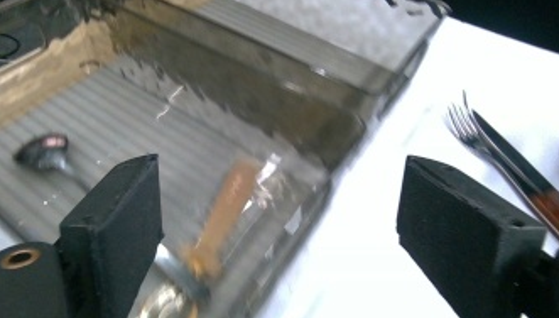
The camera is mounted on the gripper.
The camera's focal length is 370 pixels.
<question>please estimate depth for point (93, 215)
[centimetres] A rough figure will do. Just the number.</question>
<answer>7</answer>
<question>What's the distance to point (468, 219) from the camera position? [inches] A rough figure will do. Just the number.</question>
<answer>3</answer>
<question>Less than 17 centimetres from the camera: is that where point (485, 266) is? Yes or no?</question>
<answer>yes</answer>
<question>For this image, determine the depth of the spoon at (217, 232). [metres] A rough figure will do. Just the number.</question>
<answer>0.23</answer>
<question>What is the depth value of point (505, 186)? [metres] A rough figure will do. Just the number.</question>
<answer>0.29</answer>
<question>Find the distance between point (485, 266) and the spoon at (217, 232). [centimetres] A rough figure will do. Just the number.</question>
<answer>18</answer>
